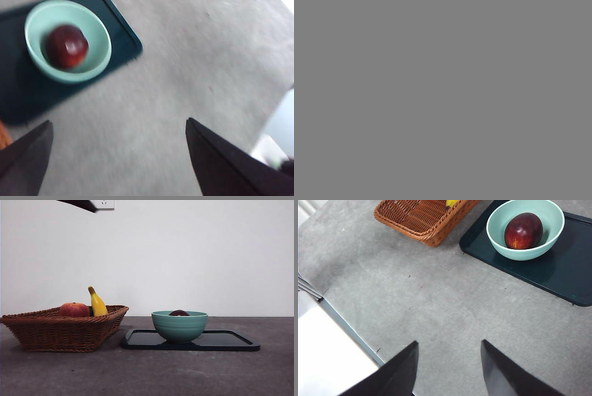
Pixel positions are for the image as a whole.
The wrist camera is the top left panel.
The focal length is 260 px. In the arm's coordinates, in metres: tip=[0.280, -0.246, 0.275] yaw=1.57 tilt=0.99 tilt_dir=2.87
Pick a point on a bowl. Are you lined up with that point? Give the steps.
Bowl: at (99, 30)
Spot straight below the gripper: (45, 194)
Gap right in the image ≈ 0.039 m
Gap up in the image ≈ 0.222 m
Image right, in the arm's axes = (cos(yaw), sin(yaw)) = (cos(1.57), sin(1.57)) = (0.001, 1.000)
Image up, in the arm's axes = (-sin(yaw), cos(yaw)) = (-1.000, 0.001)
Move = gap right · image right + gap up · image up = 0.039 · (0.001, 1.000) + 0.222 · (-1.000, 0.001) = (-0.222, 0.039) m
Target = tip + move = (0.280, -0.246) + (-0.222, 0.039) = (0.058, -0.207) m
Length of the move = √((-0.222)² + 0.039²) = 0.225 m
Lined up (within 0.02 m)? 0.225 ≥ 0.02, so no
